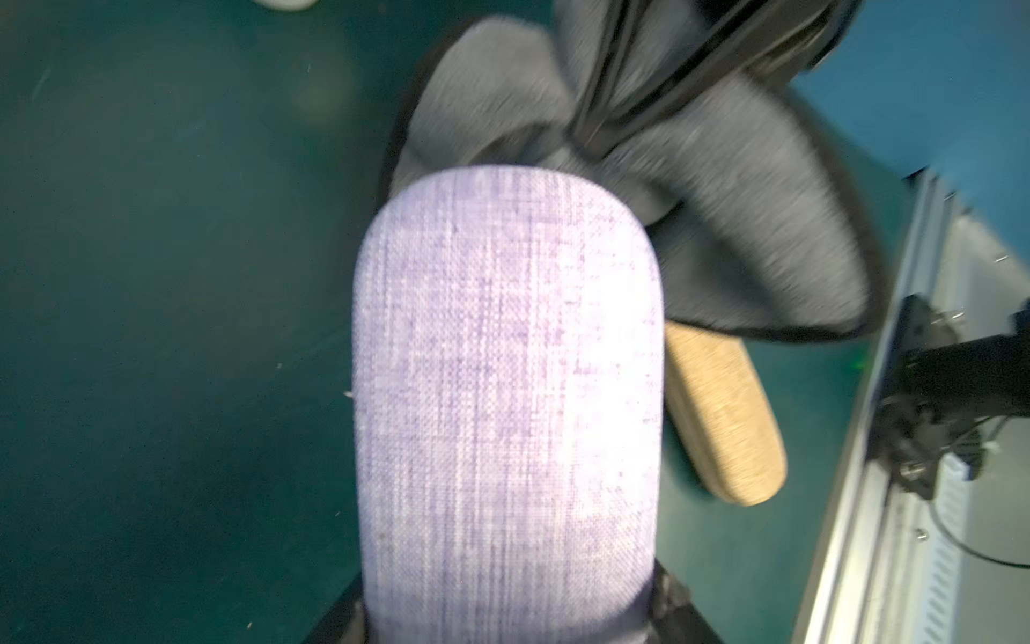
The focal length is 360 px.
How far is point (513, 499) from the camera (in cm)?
6.3
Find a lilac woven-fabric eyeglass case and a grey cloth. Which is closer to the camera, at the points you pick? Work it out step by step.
Lilac woven-fabric eyeglass case: at (509, 289), depth ≈ 6.3 cm
Grey cloth: at (767, 258), depth ≈ 11.2 cm
Compare the depths: 6.3 < 11.2
Closer to the camera: lilac woven-fabric eyeglass case
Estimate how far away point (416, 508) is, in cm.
6.2
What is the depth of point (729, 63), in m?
0.103
